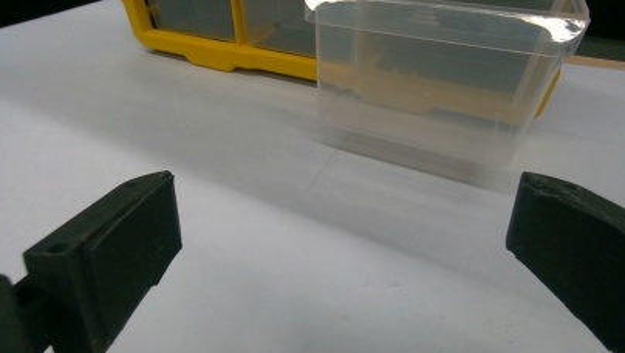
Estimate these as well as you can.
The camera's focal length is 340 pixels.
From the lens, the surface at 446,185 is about 20.6 centimetres away.
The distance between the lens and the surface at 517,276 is 15.8 centimetres.
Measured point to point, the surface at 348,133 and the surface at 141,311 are 17.1 centimetres apart.
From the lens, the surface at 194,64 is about 35.1 centimetres away.
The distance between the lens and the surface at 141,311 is 14.9 centimetres.
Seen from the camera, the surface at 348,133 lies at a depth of 25.0 centimetres.
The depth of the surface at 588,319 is 7.0 centimetres.
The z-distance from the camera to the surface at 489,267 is 16.2 centimetres.
